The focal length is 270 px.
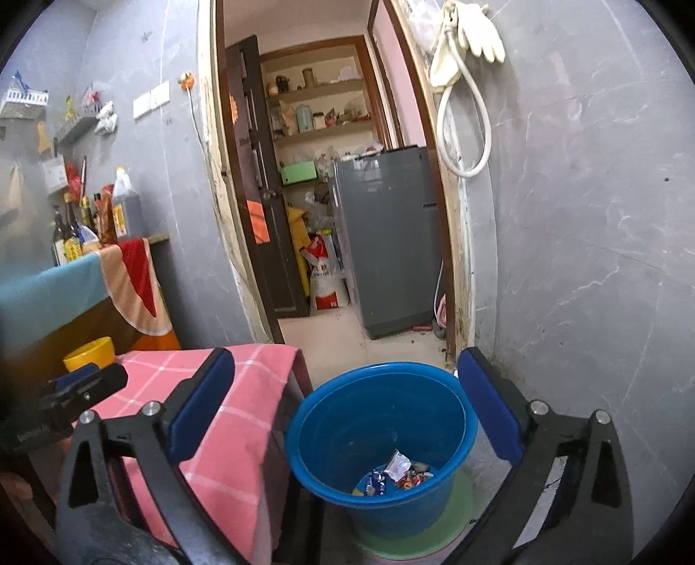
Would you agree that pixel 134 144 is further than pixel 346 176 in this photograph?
No

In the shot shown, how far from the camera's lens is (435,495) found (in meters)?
0.25

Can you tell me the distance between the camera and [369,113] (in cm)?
180.2

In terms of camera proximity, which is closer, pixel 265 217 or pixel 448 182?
pixel 448 182

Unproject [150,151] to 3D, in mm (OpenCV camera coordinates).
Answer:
(-656, -425, 661)

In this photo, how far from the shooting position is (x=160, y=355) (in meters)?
0.44

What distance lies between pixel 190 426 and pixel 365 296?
116.4cm

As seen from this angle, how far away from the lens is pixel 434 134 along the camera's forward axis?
0.73 meters

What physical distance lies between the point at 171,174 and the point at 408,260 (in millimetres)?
1021

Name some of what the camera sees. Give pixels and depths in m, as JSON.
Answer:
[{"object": "blue plastic bucket", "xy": [382, 439], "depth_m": 0.471}, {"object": "pink checked cloth", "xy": [230, 425], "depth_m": 0.243}]

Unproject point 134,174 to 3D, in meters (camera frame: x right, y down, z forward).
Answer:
(-0.733, -0.361, 0.676)

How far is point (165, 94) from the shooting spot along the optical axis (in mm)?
599

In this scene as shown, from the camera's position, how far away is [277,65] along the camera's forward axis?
164.3cm

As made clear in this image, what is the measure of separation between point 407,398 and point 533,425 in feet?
1.38

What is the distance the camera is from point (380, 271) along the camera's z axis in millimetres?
1190

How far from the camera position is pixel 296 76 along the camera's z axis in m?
1.70

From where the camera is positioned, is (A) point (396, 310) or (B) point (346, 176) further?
(A) point (396, 310)

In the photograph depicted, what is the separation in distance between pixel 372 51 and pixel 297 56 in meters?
0.60
